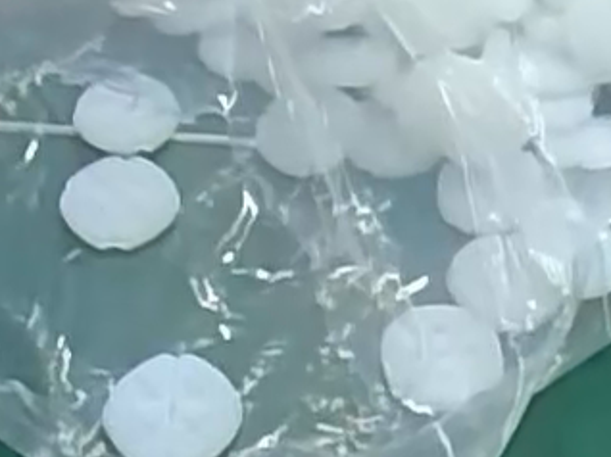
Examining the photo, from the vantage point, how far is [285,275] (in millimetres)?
399

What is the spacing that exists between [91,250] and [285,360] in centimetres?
7.8

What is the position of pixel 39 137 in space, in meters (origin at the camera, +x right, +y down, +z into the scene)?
(-0.093, -0.032, 0.438)

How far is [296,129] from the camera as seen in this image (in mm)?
442

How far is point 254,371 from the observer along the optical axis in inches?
14.54

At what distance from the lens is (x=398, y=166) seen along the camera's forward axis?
1.409 ft

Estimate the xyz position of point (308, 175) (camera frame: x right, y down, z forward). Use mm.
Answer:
(1, -18, 431)

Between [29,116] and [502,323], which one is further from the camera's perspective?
[29,116]

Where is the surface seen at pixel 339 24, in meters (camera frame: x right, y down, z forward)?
(0.012, -0.076, 0.456)

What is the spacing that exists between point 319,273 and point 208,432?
0.232 feet

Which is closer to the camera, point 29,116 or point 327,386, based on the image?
point 327,386

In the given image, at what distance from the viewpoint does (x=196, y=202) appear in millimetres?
427

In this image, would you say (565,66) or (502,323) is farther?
(565,66)

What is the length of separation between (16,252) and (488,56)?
166 mm

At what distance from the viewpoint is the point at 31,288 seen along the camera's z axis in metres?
0.394

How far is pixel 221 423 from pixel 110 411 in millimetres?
33

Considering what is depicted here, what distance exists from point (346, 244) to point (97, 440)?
0.103 m

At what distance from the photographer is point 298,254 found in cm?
40.5

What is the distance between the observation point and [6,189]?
42.1 cm

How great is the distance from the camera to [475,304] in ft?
1.237

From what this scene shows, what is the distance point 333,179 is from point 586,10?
0.106 metres
